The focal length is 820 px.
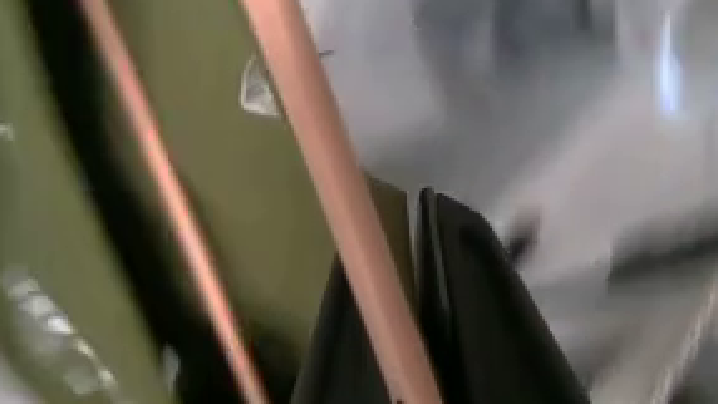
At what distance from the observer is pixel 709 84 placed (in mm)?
1421

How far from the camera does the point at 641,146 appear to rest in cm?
136.3

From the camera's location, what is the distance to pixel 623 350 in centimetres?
88.2

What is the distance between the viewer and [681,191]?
1.364m
